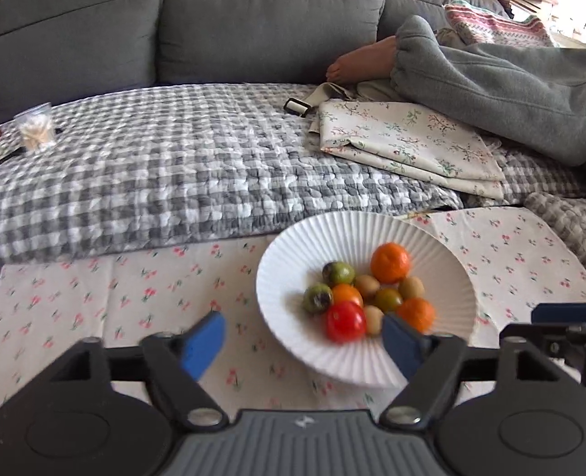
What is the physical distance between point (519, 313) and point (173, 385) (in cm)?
39.3

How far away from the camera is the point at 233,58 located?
2.379 feet

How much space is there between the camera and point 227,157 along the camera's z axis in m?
0.43

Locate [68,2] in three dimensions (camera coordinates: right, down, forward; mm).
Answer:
(-616, -635, 591)

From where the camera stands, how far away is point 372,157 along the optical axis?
45.7cm

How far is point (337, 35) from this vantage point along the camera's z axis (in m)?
0.73

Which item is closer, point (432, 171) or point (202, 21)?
point (432, 171)

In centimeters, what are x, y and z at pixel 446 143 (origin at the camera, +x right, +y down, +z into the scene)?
(26.9, -16.7, 53.6)

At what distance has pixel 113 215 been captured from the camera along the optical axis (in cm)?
36.9

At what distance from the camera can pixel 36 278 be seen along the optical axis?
332 mm

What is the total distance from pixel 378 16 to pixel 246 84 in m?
0.41

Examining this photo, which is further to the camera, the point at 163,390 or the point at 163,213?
the point at 163,213

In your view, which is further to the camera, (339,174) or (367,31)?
(367,31)

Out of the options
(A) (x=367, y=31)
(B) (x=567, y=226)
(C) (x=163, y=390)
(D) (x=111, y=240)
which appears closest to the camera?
(C) (x=163, y=390)

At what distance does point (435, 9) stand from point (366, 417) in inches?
43.30

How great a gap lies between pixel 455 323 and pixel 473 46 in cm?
55.9

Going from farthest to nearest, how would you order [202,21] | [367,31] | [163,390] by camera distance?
[367,31] > [202,21] > [163,390]

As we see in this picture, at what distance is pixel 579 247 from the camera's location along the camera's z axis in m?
0.37

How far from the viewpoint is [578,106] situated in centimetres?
42.6

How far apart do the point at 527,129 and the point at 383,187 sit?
13.36 inches

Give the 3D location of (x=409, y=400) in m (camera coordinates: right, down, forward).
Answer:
(0.025, 0.036, 0.064)

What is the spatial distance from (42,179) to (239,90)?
0.49 metres

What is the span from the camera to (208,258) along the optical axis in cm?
37.6
